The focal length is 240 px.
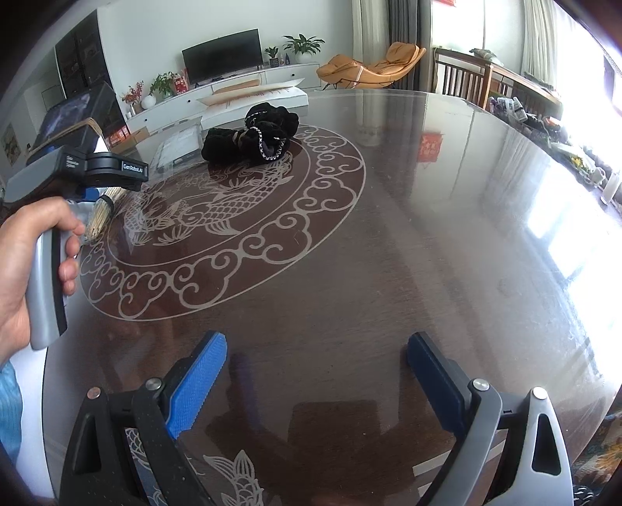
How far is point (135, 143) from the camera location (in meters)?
1.84

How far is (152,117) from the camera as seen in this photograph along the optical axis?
1.90 m

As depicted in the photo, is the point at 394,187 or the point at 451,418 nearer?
the point at 451,418

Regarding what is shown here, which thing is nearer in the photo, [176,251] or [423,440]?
[423,440]

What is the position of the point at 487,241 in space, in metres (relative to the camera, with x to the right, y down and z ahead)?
(0.136, -0.020, 0.153)

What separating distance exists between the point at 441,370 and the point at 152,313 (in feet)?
0.57

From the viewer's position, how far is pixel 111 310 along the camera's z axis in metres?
0.14

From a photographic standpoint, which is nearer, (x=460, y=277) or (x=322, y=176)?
(x=460, y=277)

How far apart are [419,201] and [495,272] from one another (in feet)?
0.28

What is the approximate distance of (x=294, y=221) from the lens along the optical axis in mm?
176

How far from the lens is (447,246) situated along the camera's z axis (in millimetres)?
152

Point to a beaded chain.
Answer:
(260, 140)

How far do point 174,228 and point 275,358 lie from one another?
15.0 cm

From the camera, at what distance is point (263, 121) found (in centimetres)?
22.6

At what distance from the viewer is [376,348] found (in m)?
0.12

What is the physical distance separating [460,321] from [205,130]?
1.489 ft

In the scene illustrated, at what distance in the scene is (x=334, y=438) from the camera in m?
0.09

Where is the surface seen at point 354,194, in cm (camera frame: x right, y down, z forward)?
(3.3, -6.1, 19.2)
